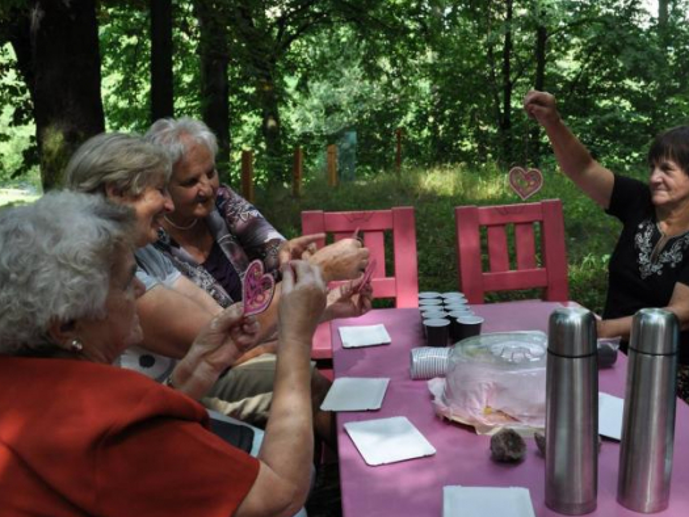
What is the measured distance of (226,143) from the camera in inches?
409

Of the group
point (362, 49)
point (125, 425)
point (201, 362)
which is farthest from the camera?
point (362, 49)

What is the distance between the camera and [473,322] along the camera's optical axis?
2.36 m

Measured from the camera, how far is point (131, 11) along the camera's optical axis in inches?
311

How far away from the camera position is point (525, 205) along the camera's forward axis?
351 centimetres

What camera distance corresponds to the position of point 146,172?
2359 mm

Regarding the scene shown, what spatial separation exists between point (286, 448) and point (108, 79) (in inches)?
684

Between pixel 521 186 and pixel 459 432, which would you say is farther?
pixel 521 186

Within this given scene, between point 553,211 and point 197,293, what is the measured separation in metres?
1.94

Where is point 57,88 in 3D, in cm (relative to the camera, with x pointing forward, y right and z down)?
(481, -197, -117)

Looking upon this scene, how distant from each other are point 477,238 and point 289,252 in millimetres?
1053

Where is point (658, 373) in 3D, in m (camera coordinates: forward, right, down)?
(1.27, 0.59, 0.22)

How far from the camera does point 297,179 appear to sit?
11.1 meters

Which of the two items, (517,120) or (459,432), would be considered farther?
(517,120)

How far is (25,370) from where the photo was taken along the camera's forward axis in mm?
1269

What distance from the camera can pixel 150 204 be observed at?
7.78ft

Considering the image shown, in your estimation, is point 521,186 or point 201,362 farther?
point 521,186

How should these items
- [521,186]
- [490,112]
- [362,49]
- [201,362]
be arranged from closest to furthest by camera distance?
[201,362] < [521,186] < [362,49] < [490,112]

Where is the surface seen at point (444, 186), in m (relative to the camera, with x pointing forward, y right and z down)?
(10.24, 1.50, -1.08)

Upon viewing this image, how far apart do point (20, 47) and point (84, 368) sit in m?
6.61

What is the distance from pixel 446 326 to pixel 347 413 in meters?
0.55

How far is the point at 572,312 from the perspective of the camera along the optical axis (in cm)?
127

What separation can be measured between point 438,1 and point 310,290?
12.0 meters
